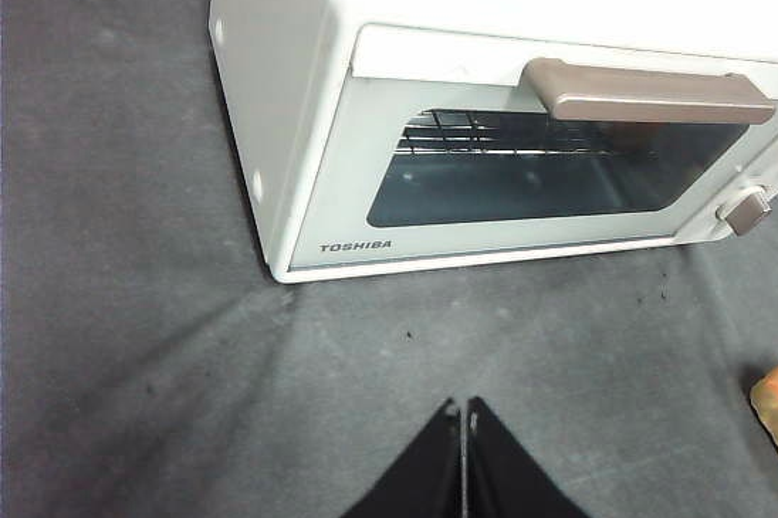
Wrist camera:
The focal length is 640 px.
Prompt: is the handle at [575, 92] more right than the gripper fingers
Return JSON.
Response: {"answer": true}

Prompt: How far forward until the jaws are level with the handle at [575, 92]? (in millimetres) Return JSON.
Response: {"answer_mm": 162}

